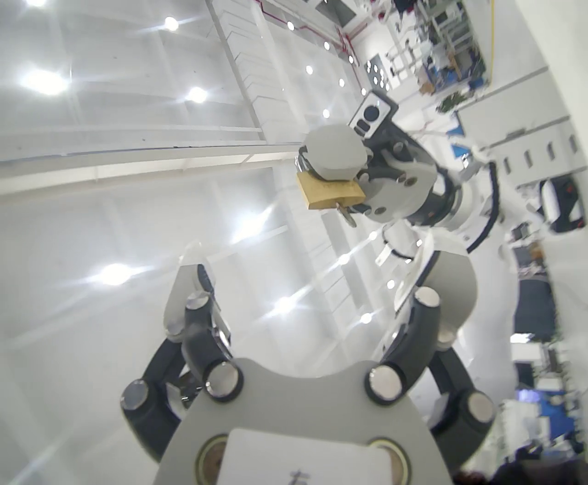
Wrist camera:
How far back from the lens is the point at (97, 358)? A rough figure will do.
I'd estimate 216 centimetres.
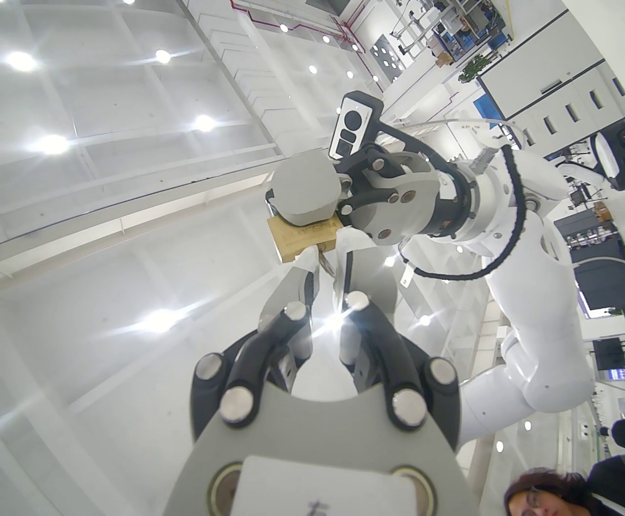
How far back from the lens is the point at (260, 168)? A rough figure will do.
I'd estimate 347 centimetres.
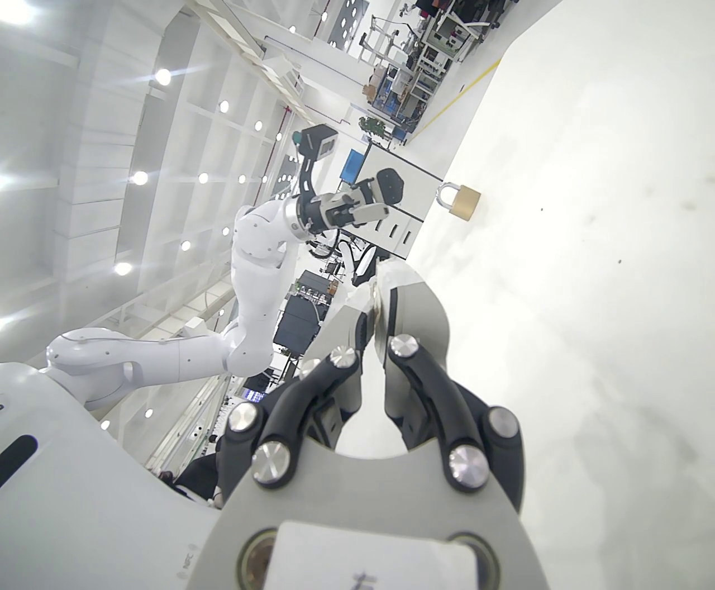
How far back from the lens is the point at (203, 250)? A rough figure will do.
I'd estimate 523 centimetres.
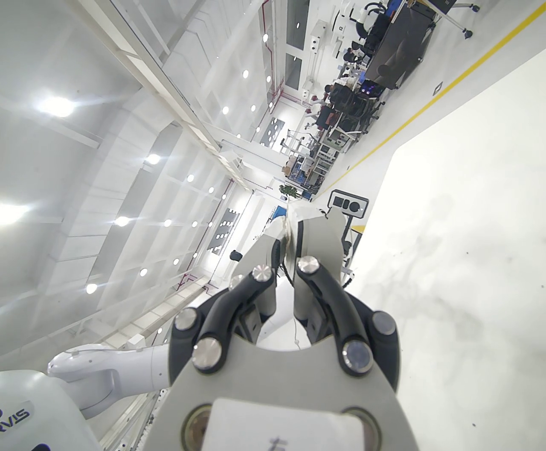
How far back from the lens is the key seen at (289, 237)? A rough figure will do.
I'd estimate 11 centimetres.
